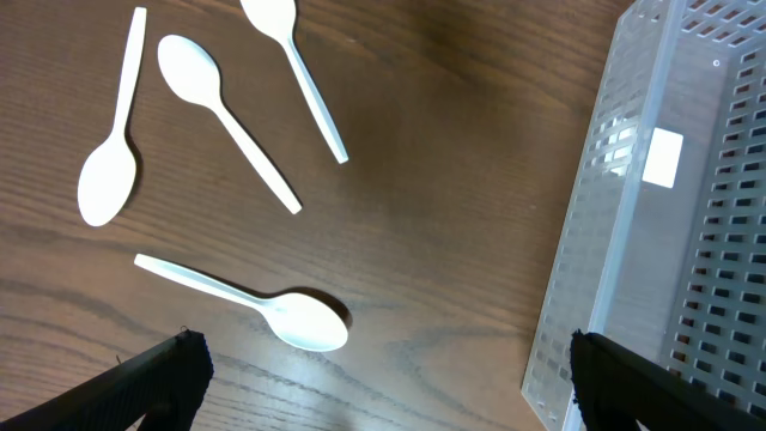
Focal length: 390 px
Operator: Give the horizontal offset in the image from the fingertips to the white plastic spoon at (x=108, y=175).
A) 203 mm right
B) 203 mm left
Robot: B) 203 mm left
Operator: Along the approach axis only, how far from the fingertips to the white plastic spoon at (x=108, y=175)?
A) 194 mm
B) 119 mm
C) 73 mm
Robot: A) 194 mm
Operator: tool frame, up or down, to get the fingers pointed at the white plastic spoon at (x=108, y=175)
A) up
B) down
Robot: B) down
